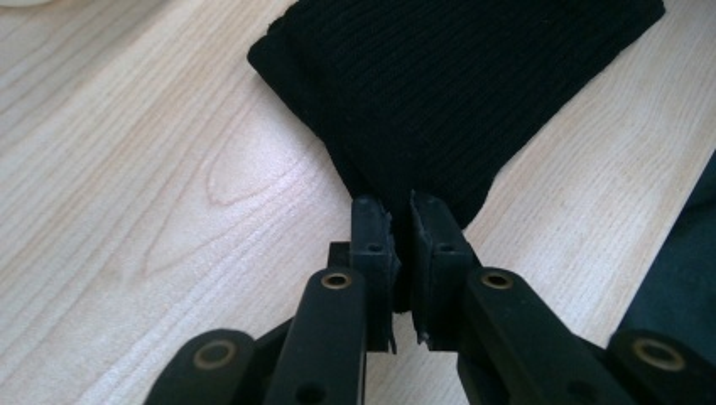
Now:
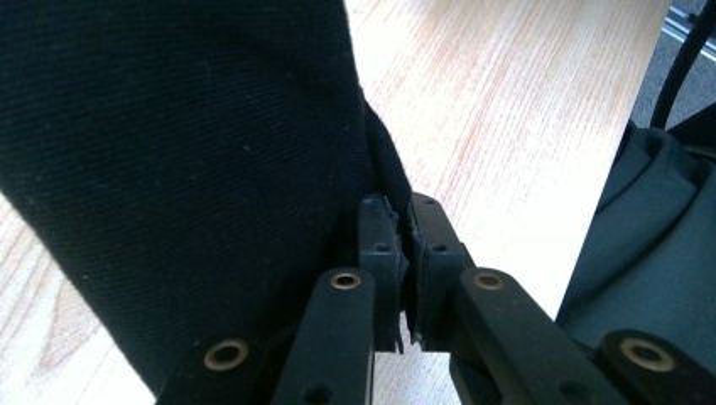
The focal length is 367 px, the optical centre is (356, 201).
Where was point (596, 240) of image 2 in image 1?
[712, 165]
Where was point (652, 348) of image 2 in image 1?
on the gripper
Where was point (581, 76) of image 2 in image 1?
out of view
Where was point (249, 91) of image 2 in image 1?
moved
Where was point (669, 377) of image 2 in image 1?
on the gripper
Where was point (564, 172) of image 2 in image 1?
out of view
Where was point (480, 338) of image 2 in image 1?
on the gripper
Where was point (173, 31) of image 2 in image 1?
out of view
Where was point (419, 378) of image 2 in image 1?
[582, 184]
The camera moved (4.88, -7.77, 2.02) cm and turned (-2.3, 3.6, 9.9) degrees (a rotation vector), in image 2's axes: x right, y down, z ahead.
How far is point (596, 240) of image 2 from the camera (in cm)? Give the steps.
In image 1: (712, 165)
Lens distortion: small
Corrected for the turn = (712, 165) rotated by (2.3, -3.6, -9.9) degrees = (660, 97)
Disparity in y = 97 - 240 = -143 px
Pixels from centre = 97 - 201 = -104 px
Depth = (focal length * move down - pixels from centre * move ahead) / disparity = (367 * (-7.77) - (-104) * 2.02) / (-143) = (-2851.59 - (-210.08)) / (-143) = -2641.51 / (-143) = 18.5 cm
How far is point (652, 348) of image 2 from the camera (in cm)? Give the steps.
In image 1: it moves with the camera, so can't triangulate
Estimated depth: about 5.5 cm
